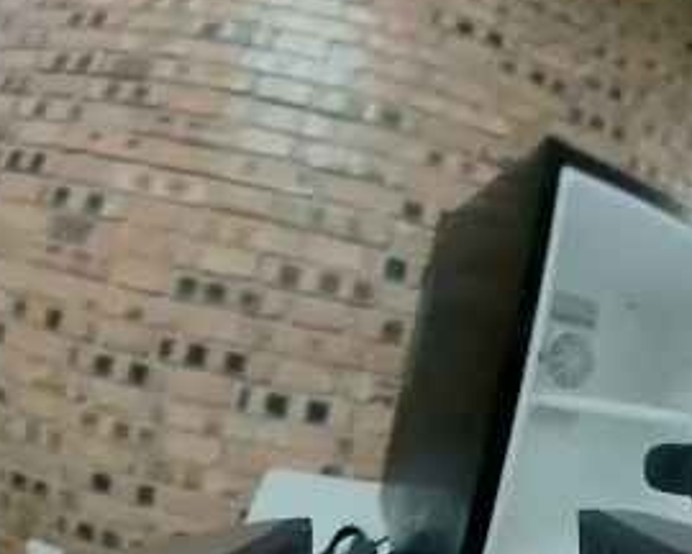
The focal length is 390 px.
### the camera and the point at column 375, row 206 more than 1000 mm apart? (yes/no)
no

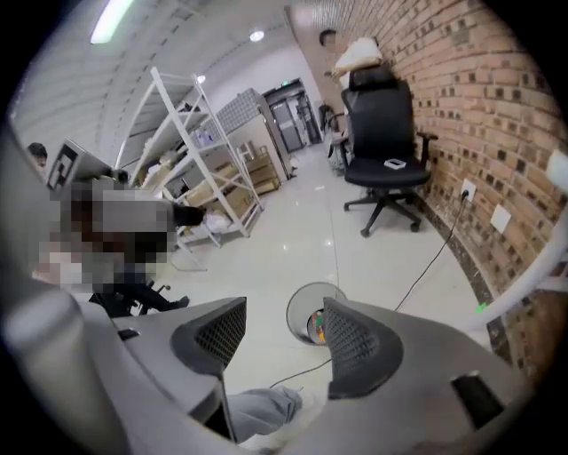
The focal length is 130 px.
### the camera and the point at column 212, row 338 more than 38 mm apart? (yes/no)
yes

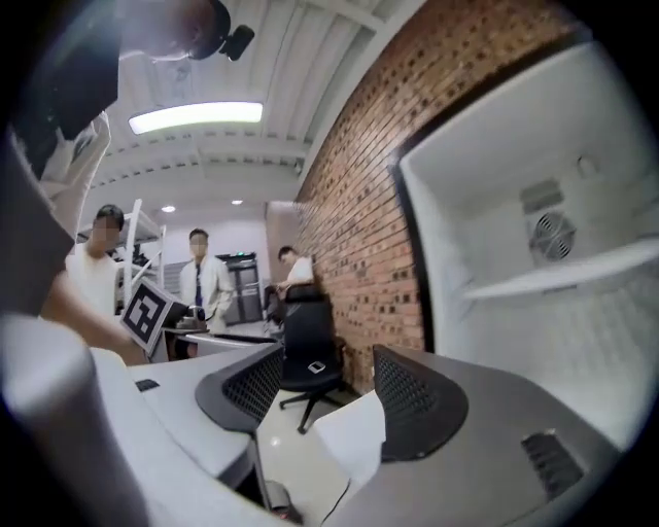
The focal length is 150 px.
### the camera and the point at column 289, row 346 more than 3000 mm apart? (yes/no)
no

